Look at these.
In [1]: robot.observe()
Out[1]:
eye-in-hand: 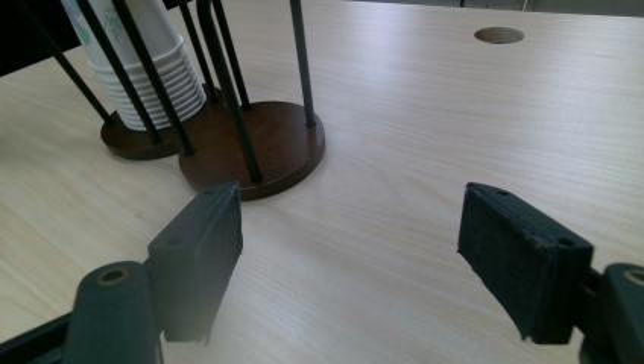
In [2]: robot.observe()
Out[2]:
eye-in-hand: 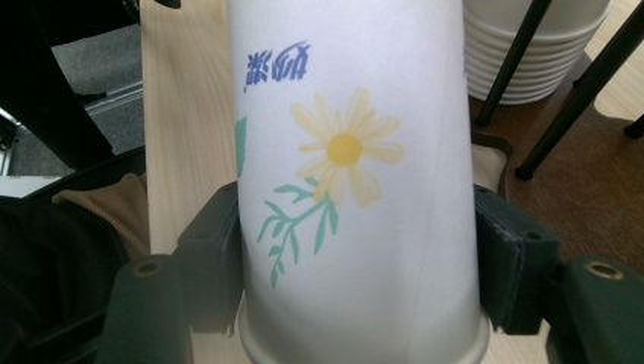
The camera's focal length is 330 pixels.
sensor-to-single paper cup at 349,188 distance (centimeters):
5.2
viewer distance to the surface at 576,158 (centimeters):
17.0
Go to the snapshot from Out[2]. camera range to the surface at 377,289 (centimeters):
5.3
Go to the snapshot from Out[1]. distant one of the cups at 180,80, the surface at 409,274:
cups at 180,80
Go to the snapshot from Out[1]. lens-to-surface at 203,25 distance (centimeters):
14.1
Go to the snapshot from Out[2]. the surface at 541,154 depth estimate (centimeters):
15.1
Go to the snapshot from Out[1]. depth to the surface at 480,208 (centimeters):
8.8
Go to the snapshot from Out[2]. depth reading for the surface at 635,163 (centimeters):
16.5
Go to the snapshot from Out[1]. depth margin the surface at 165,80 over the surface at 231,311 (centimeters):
9.0
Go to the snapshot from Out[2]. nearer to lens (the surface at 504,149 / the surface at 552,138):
surface at 552,138
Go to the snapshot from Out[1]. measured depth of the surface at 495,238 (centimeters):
8.2
